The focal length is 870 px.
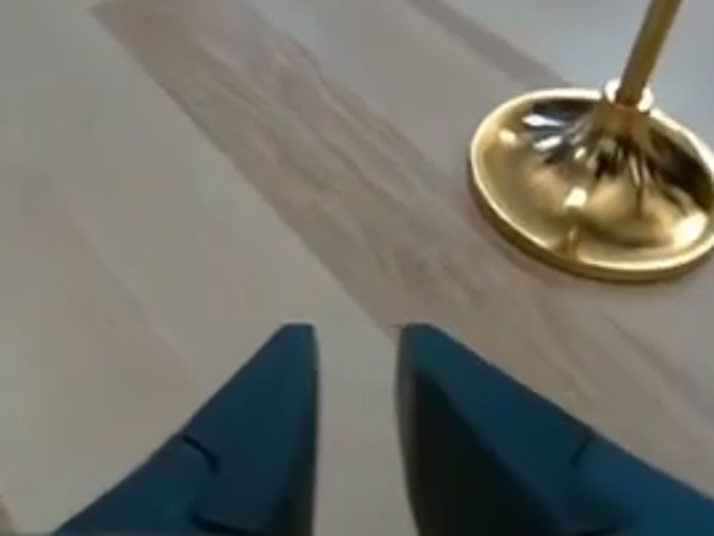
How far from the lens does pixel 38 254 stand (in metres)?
0.216

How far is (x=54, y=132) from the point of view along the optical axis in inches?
9.65

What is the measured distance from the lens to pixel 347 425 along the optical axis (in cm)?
19.4

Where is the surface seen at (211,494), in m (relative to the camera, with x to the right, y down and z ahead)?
(-0.011, 0.017, 0.064)

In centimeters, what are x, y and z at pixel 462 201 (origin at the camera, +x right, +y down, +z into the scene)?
(2.8, -1.9, 24.1)

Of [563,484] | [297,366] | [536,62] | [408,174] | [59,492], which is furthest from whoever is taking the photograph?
[536,62]

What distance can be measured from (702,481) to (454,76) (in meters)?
0.141

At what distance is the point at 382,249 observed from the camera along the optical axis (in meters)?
0.228

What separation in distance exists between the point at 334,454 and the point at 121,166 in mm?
104

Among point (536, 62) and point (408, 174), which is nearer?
point (408, 174)

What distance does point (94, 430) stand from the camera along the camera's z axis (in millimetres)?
187

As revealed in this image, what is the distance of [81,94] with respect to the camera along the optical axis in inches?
10.09

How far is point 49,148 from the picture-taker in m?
0.240

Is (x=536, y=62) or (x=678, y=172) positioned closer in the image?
(x=678, y=172)

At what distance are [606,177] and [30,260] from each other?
0.492 feet

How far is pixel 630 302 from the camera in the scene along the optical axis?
22.4 cm

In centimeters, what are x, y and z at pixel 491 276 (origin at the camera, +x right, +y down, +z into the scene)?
(3.4, 0.2, 22.5)

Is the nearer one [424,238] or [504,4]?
[424,238]

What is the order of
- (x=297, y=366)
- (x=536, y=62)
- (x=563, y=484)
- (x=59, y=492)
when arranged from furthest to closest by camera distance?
1. (x=536, y=62)
2. (x=59, y=492)
3. (x=297, y=366)
4. (x=563, y=484)

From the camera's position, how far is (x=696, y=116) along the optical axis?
0.896ft

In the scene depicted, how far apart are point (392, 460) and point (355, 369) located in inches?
0.93

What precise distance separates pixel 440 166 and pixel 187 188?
0.072m

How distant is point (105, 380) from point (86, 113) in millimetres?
94
